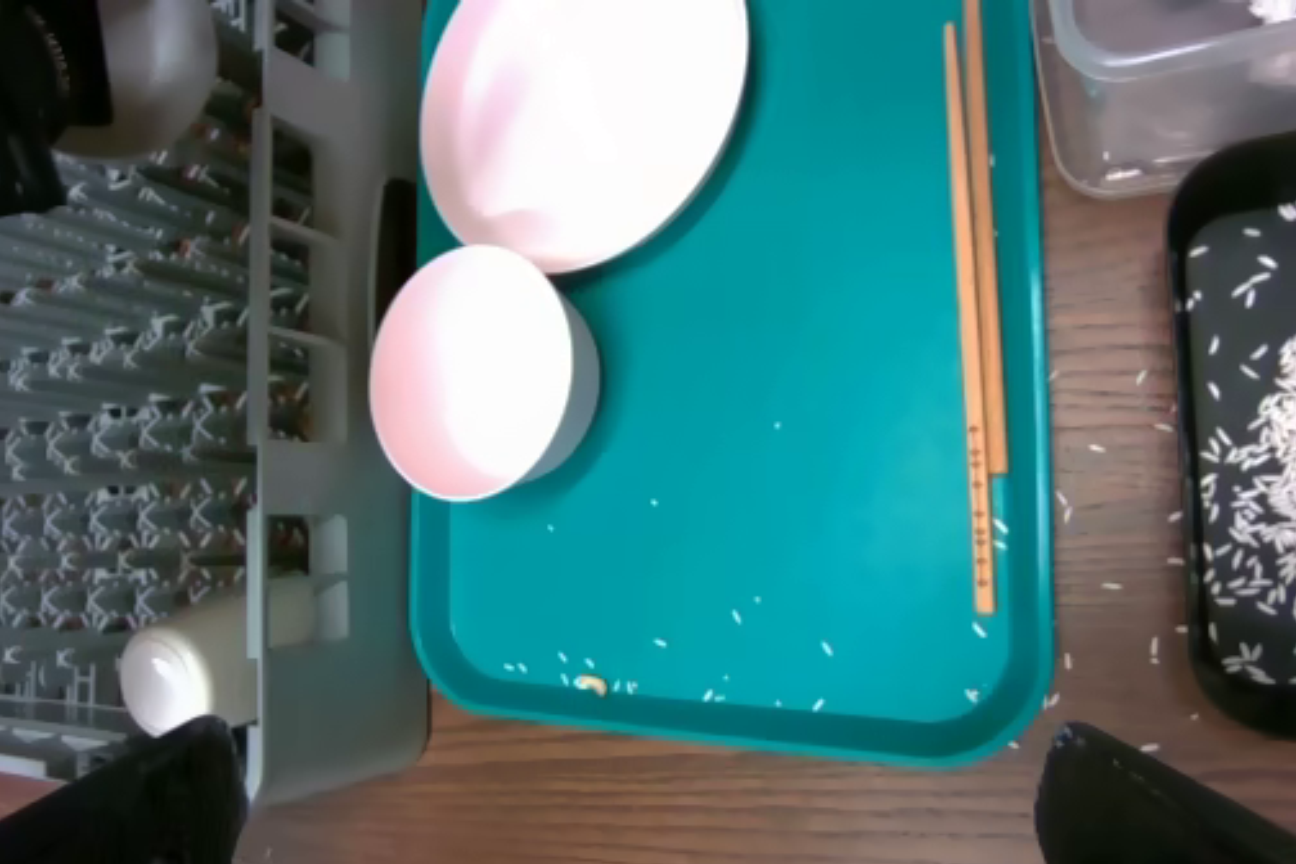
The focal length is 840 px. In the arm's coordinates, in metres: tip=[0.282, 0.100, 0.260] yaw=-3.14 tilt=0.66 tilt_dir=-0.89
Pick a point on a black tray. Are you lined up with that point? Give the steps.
Black tray: at (1222, 387)
Going straight down, the gripper lands at: (928, 590)
Error right in the image ≈ 0.100 m
Error up in the image ≈ 0.075 m
Image right, in the arm's axes = (cos(yaw), sin(yaw)) = (cos(-3.14), sin(-3.14)) = (-1.000, -0.002)
Image up, in the arm's axes = (-sin(yaw), cos(yaw)) = (0.002, -1.000)
Move = error right * image right + error up * image up = 0.100 * (-1.000, -0.002) + 0.075 * (0.002, -1.000) = (-0.100, -0.075) m
Target = tip + move = (0.282, 0.100) + (-0.100, -0.075) = (0.182, 0.025) m
Length of the move = sqrt((-0.100)^2 + (-0.075)^2) = 0.125 m
Lined up (within 0.02 m)? 0.125 >= 0.02, so no
